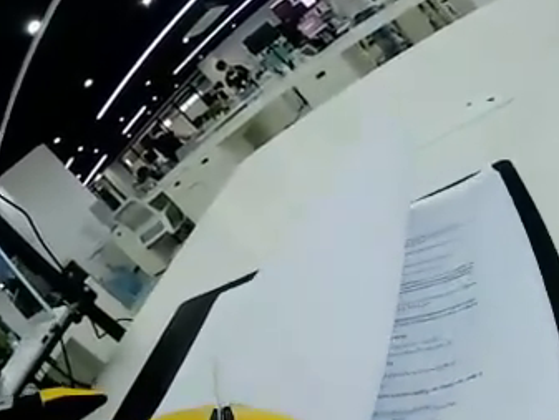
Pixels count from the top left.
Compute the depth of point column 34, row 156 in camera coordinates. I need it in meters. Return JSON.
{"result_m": 4.098}
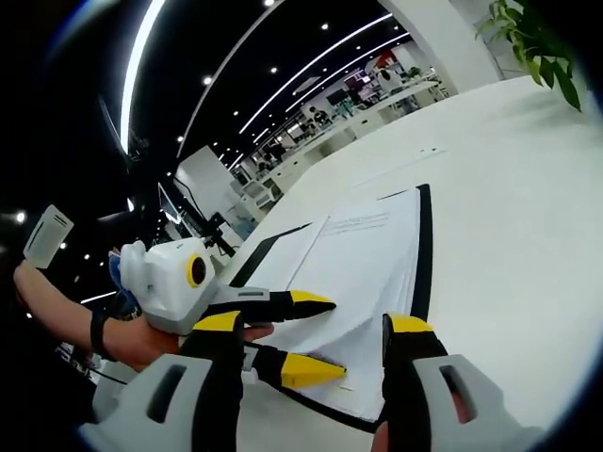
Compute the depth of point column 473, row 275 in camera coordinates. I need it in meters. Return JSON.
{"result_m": 0.127}
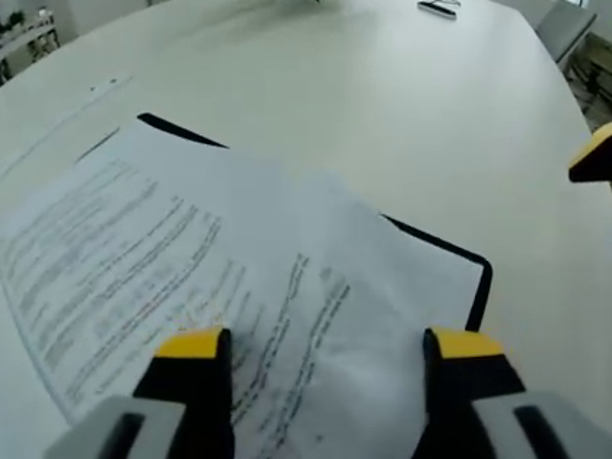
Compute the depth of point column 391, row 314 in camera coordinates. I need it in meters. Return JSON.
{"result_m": 0.129}
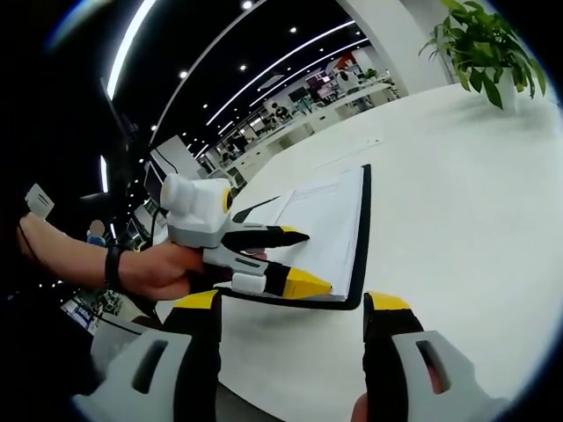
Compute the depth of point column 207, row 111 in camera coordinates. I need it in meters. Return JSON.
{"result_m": 4.372}
